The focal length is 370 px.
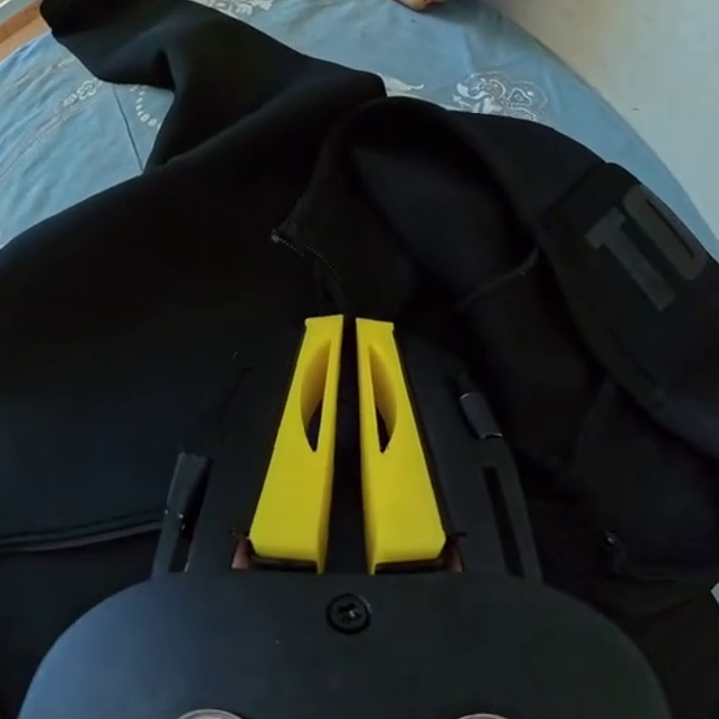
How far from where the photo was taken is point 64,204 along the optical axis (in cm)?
22.0

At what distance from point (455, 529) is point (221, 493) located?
0.046 metres

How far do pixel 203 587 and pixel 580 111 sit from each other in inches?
19.33

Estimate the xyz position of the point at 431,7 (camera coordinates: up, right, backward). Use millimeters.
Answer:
(437, 93, -320)

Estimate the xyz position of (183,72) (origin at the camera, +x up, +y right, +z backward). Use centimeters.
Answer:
(22.0, -13.6, -20.9)

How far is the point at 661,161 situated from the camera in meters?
0.311

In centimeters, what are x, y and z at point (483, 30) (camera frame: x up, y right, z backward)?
(39.8, 15.5, -32.0)

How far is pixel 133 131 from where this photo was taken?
23.9 centimetres

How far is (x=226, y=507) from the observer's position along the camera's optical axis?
0.066 meters

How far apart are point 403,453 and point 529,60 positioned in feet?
1.589

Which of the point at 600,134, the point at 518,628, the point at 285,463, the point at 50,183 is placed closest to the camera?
the point at 518,628

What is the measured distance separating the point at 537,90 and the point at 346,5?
0.808 feet

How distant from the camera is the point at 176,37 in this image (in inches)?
8.48

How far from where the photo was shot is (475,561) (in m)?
0.059

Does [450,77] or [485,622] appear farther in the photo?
[450,77]

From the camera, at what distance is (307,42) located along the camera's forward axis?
0.286 m

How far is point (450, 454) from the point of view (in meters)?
0.078

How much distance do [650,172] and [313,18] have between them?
42.3cm

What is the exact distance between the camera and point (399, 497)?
0.070 m

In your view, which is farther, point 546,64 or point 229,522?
point 546,64

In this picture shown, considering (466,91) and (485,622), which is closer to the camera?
(485,622)

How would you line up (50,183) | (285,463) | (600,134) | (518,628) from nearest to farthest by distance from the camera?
1. (518,628)
2. (285,463)
3. (50,183)
4. (600,134)

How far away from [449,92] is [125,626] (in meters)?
0.405
